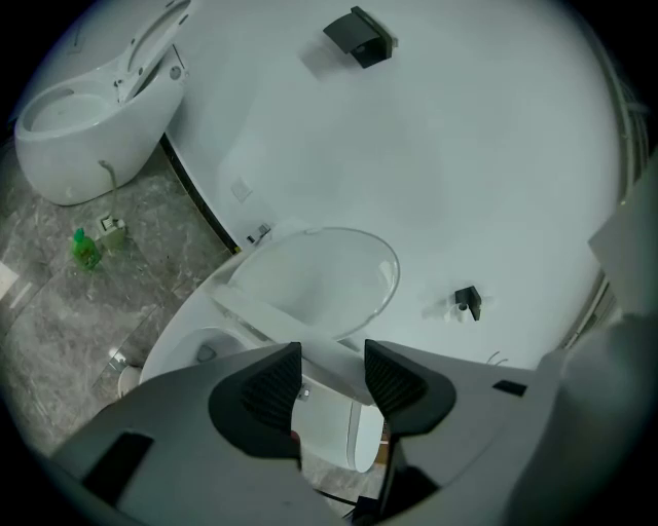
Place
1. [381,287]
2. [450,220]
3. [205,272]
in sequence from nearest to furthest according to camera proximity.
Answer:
[381,287], [450,220], [205,272]

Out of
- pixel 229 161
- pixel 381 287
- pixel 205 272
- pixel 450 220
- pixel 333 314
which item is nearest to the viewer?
pixel 381 287

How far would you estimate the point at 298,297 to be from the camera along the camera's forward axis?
38.6cm

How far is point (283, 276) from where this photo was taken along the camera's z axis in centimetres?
35.5

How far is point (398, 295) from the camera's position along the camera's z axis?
28.02 inches

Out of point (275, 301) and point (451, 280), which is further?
point (451, 280)

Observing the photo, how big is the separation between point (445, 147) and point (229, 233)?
1006mm

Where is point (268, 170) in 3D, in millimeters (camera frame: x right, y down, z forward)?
(-238, -369, 525)

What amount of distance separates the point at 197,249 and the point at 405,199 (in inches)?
38.13

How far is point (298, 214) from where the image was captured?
23.77 inches

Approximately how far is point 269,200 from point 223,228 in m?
0.362

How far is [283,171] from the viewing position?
518 mm

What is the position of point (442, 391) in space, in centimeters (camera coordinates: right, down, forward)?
(3.9, 4.5, 3.8)

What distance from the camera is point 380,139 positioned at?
1.287ft

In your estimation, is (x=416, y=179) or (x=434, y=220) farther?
(x=434, y=220)

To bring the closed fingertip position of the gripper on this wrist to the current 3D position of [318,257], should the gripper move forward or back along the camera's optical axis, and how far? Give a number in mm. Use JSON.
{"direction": "forward", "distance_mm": 218}

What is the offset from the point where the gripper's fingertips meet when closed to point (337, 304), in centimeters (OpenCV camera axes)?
(1.2, 5.0, 28.2)

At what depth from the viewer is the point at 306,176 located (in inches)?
20.18

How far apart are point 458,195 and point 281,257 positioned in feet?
1.933

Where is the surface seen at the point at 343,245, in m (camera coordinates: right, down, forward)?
(0.028, -0.040, 0.311)

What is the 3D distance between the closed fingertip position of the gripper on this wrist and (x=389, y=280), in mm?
271

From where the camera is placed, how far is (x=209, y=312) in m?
0.318

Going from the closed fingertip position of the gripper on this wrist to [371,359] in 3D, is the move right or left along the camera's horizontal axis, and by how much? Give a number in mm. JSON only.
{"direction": "right", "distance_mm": 18}

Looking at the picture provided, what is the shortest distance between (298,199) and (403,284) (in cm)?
58.0

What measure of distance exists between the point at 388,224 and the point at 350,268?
30.8cm

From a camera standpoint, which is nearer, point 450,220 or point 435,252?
point 450,220

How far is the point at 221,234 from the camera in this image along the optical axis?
29.97 inches
